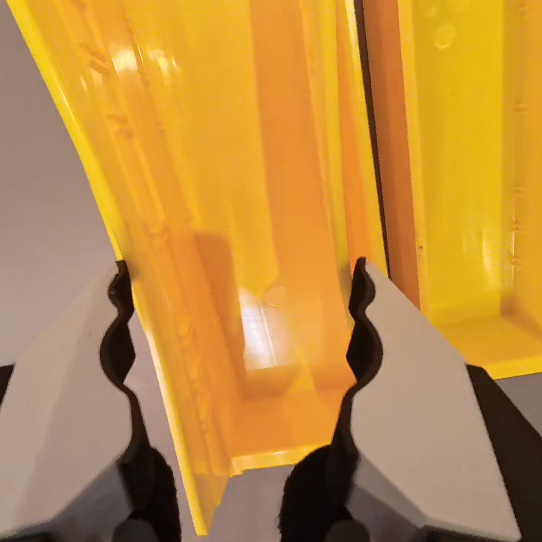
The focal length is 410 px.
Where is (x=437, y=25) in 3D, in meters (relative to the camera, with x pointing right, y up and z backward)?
(0.088, 0.128, -0.243)

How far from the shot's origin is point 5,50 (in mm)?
240

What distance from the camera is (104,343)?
0.092 metres

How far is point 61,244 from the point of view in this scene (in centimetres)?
27.6

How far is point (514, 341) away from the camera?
27.0cm

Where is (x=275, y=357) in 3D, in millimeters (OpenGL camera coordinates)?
(1, -61, -271)

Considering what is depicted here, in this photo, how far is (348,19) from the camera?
5.50 inches

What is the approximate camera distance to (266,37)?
21.6cm

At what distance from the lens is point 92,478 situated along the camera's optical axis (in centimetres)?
6.2

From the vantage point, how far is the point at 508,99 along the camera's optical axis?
0.255 meters

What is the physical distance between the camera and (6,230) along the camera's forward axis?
0.893ft
